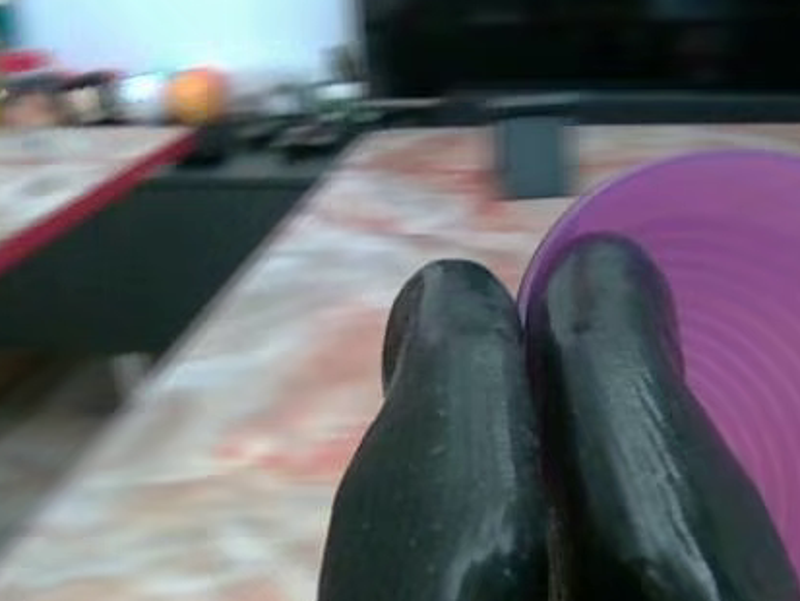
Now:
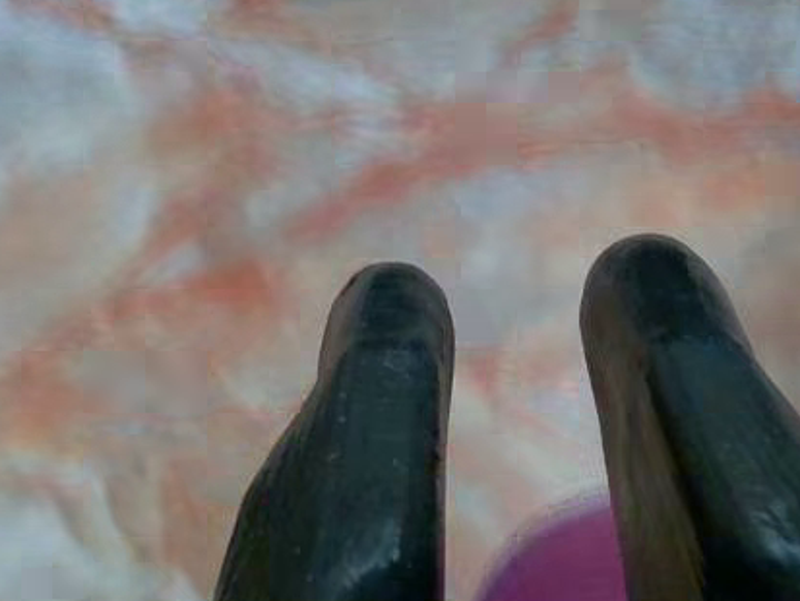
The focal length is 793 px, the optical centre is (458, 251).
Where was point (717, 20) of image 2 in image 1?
out of view
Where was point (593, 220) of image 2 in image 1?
hidden
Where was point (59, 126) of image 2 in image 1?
[374, 289]
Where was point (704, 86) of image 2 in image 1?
out of view
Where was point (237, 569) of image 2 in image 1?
on the gripper
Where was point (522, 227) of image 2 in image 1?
hidden
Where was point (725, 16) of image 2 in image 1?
out of view
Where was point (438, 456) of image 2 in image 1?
on the gripper
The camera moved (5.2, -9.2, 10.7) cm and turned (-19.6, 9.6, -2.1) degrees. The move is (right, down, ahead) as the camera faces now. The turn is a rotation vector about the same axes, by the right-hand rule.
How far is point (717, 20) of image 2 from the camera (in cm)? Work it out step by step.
Same point in image 1: out of view, so can't triangulate
Estimated depth ≈ 51.9 cm
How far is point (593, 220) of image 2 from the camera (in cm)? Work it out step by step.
Same point in image 1: hidden, so can't triangulate
Estimated depth ≈ 35.4 cm
